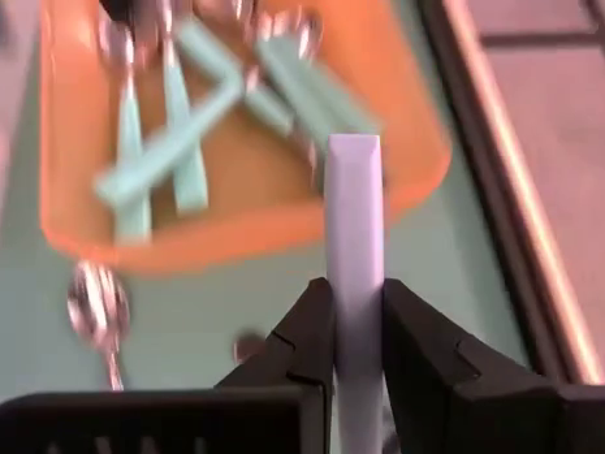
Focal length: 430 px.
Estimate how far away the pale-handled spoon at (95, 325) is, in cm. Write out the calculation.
Actual size ~ 3.1 cm
Edges: (72, 325), (129, 325)
Size in the image = 129 - 72 = 57 px
Depth = focal length * actual size / size in the image = 430 * 3.1 / 57 = 23.4 cm
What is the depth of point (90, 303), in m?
0.23
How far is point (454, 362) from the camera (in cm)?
6.6
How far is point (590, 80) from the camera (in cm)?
142.8
